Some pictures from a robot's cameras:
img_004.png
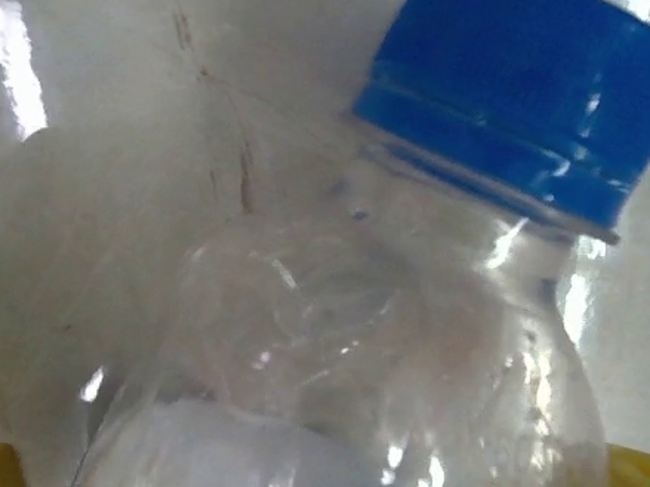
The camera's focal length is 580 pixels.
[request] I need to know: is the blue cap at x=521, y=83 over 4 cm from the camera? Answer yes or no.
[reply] yes
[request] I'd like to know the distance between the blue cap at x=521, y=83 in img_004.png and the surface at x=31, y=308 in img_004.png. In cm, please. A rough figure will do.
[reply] I get 8 cm.
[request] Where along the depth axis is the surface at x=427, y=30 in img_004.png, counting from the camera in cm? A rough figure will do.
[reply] Close to 7 cm.
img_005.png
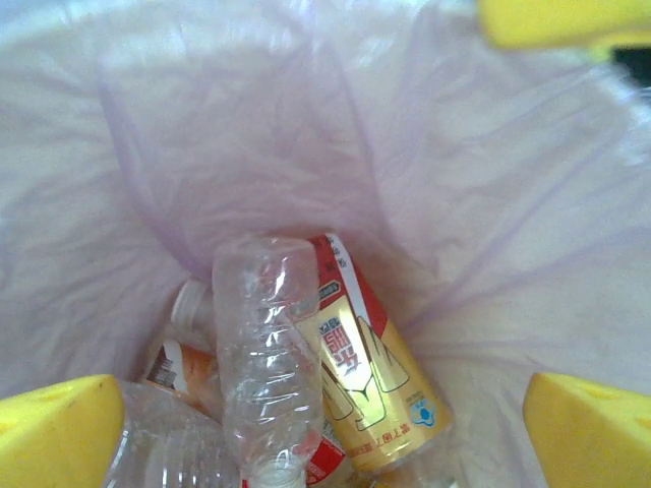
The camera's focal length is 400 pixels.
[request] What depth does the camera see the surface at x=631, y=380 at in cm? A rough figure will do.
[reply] Its depth is about 16 cm.
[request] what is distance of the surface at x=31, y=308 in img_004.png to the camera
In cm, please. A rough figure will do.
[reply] Its depth is about 9 cm.
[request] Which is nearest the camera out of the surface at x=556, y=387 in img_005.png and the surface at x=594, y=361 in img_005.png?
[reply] I'd say the surface at x=556, y=387 in img_005.png.
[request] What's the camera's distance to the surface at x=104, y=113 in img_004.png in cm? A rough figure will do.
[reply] I'd say 8 cm.
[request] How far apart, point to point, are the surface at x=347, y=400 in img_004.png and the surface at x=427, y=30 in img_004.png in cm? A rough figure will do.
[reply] Straight line: 5 cm.
